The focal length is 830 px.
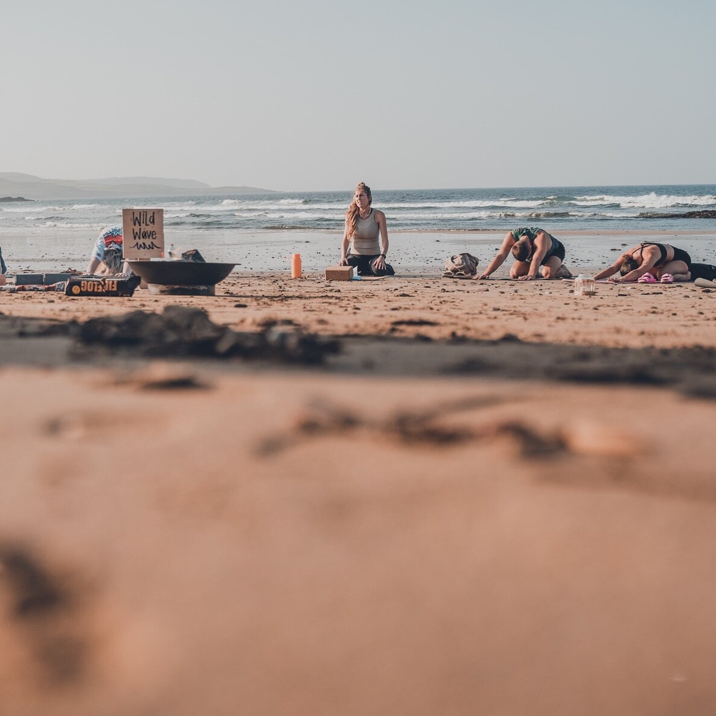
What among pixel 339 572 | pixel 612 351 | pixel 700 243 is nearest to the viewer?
pixel 339 572

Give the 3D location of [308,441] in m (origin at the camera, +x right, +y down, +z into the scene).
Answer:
(-0.13, 0.22, 2.26)

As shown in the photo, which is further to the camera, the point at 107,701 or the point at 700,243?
the point at 700,243

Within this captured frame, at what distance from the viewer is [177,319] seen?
4.10m

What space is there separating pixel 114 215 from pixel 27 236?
19434mm

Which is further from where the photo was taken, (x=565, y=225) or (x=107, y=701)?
(x=565, y=225)

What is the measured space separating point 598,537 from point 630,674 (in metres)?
0.37

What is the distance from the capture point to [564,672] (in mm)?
1384

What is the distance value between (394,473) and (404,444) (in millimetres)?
198

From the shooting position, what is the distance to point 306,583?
162 cm

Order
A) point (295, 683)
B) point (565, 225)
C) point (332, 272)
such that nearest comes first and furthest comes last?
point (295, 683), point (332, 272), point (565, 225)

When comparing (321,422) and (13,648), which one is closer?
(13,648)

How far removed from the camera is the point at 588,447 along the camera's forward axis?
2.14 metres

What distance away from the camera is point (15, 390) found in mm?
2873

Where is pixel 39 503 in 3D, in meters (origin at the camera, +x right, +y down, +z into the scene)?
(-0.75, 0.34, 1.97)

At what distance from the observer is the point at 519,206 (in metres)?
43.4

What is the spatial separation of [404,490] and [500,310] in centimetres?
451

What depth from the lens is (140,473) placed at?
2.09m

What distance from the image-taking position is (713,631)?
1464mm

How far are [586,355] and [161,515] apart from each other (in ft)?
7.16

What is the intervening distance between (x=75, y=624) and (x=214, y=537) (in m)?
0.33

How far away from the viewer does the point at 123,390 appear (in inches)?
111

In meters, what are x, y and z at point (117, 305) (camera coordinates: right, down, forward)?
(-1.87, -0.41, 6.53)
